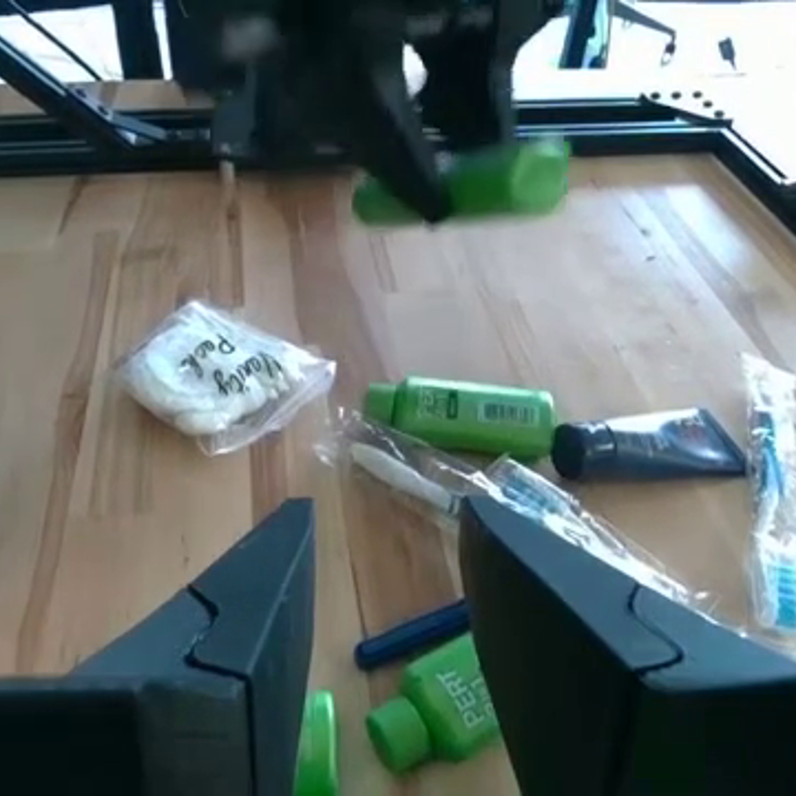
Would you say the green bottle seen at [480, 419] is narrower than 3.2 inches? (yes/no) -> yes
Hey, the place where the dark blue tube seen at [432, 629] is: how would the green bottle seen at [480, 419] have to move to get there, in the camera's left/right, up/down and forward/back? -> 1.3 inches to the left; 3.3 inches down; 2.6 inches back
